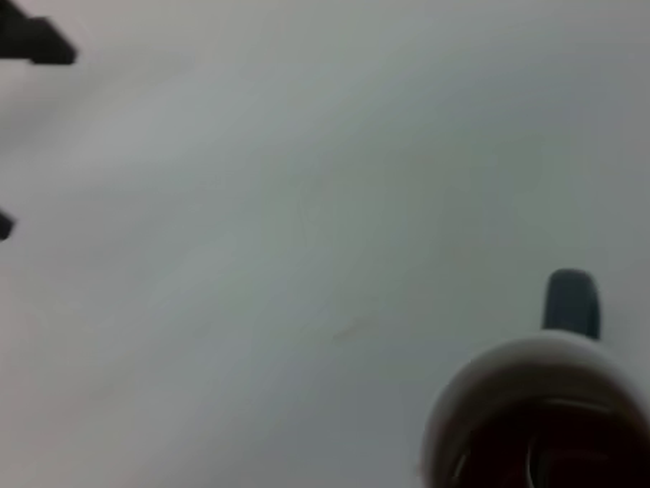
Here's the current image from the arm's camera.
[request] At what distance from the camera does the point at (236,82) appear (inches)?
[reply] ~19.3in
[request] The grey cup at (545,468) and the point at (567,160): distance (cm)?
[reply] ~14.6cm
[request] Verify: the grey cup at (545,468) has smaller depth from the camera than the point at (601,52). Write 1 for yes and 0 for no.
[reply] 1
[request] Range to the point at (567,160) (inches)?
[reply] ~15.7in
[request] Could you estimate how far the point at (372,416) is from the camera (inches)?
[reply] ~14.6in
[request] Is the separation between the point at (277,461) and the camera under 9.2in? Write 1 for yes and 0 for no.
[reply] 0
